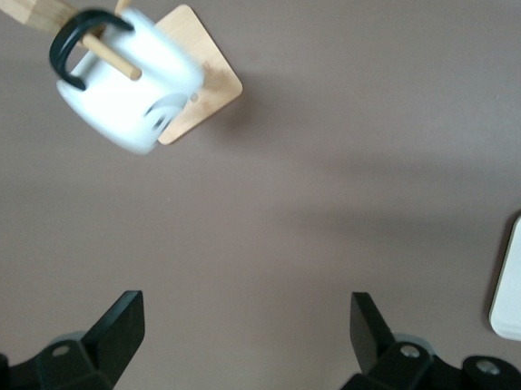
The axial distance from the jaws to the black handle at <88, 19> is 0.101 m.
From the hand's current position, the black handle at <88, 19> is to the left.
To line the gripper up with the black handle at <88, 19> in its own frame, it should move 0.120 m to the left and 0.168 m up.
